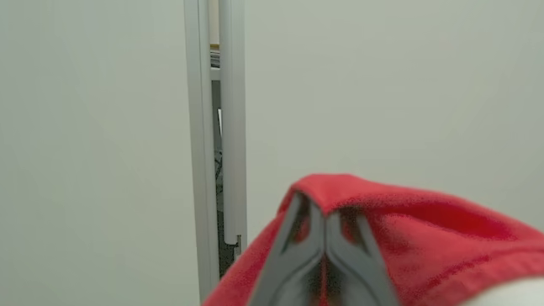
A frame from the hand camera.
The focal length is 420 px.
### how far away is the spot at pixel <13, 18> from the camera in this shot
Looks like 0.523 m.

### Identify the one closer to the camera: the spot at pixel <127, 195> or the spot at pixel <508, 163>.
The spot at pixel <127, 195>, by the look of it.

### How far is the spot at pixel <95, 55> from me, looking through this camera?
Its depth is about 0.554 m.

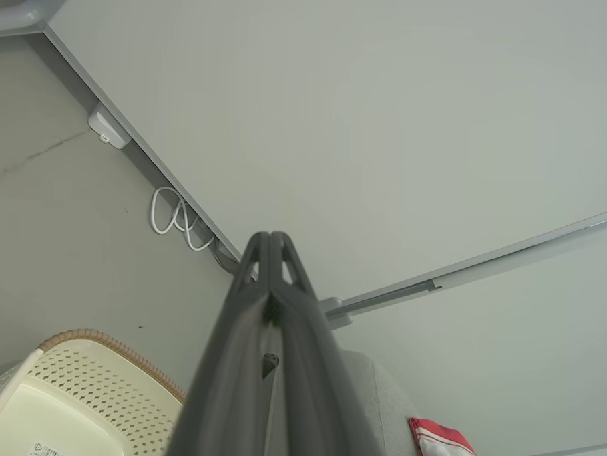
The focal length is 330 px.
### how far away is the spot at pixel <471, 392> from the camera in this shot
Looks like 1.178 m.

### Identify the one closer to the camera: the clothing at <443, 445> or the spot at pixel <453, 224>.
The clothing at <443, 445>, by the look of it.

### How far is the spot at pixel <435, 21> from me, looking through this camera?
Its depth is about 0.560 m.

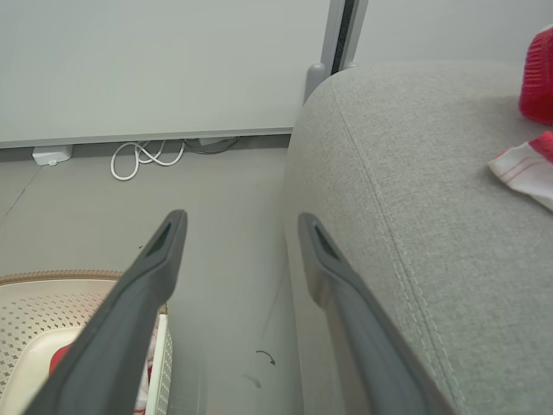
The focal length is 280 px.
### how far away is the spot at pixel <268, 35> from the camera in this shot
Looks like 0.570 m.

### Identify the one closer to the camera: the spot at pixel <410, 386> or the pale partition at <108, 68>.
The spot at pixel <410, 386>, by the look of it.

### How far is the spot at pixel <550, 101> from me, looking through this camera?
Its depth is about 0.232 m.

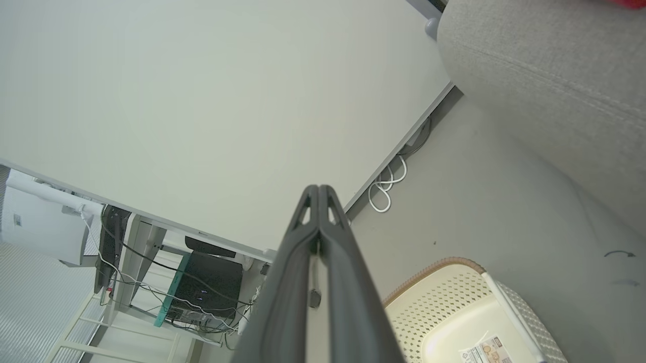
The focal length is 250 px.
### how far away is the basket at <470, 313> from the camera in this shot
Looks like 0.464 m.

### Identify the one closer to the camera: the spot at pixel <243, 102> or the spot at pixel <483, 342>.
The spot at pixel <483, 342>, by the look of it.

### How far is the spot at pixel <301, 129> from me, looking through this camera?
Its depth is about 0.738 m.

